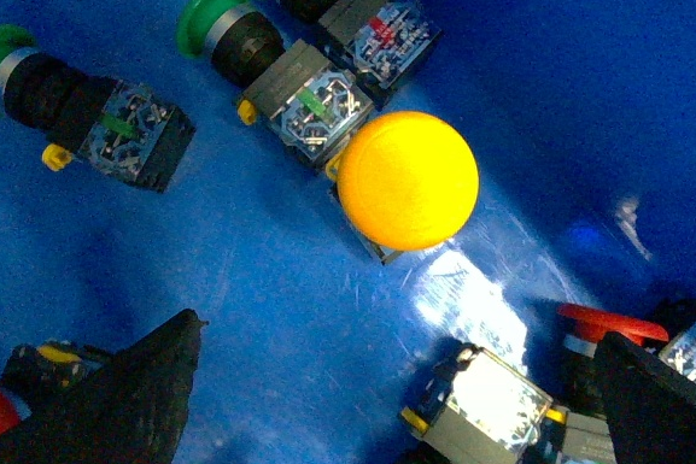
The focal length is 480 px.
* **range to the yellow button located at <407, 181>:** 124 mm.
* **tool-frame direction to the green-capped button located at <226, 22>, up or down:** Up.
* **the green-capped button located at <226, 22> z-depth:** 179 mm.
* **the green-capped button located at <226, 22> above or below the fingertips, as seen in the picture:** Above.
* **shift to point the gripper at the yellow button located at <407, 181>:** Right 5 mm and up 18 mm.
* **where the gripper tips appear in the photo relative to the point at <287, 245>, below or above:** Below.
